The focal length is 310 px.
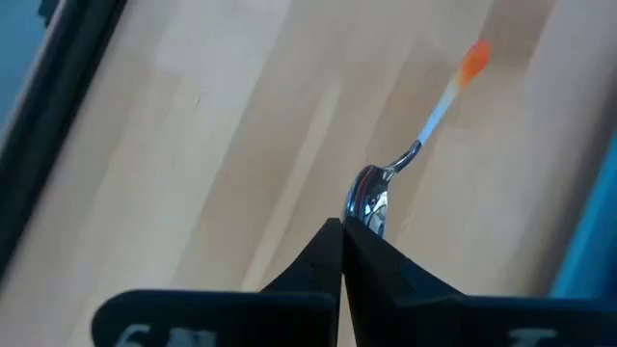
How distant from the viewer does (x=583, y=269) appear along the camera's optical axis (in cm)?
24.3

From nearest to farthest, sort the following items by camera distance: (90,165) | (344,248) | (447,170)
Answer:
(344,248) < (90,165) < (447,170)

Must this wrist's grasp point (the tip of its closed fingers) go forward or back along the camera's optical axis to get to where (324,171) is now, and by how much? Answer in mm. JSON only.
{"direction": "forward", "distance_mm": 112}

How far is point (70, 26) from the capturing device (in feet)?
0.616

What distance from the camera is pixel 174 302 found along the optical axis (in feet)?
0.115

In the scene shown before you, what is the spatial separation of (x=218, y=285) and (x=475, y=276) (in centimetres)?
19.3

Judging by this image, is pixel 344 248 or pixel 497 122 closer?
pixel 344 248

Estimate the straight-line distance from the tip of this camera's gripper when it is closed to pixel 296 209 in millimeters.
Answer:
113

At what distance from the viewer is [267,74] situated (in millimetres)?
215

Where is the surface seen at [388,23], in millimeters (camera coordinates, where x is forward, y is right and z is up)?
(225, 56, 111)

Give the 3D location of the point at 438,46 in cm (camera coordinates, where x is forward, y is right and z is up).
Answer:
(23.0, 9.4, 9.7)

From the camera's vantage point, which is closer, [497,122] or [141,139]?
[141,139]

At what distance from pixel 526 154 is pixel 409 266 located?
9.10 inches

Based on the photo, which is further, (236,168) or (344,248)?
(236,168)

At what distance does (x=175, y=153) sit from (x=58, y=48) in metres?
0.091

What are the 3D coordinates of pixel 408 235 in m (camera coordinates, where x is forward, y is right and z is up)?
(0.232, 0.072, -0.044)

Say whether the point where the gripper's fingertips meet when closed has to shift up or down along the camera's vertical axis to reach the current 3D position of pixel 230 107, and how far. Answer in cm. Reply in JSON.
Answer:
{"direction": "up", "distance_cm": 6.6}

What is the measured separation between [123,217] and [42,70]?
0.099m

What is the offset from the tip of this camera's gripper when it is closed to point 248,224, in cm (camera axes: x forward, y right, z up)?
(10.6, -5.4, -1.4)

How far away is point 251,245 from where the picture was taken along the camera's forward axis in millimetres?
217

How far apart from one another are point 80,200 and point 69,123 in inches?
1.94

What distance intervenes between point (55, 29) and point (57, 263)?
14.5 centimetres

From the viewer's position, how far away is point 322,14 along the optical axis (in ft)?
0.717

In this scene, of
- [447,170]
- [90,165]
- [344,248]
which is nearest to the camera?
[344,248]

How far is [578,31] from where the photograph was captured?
24.5 centimetres

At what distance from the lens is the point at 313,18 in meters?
0.218

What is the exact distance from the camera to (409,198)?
231 millimetres
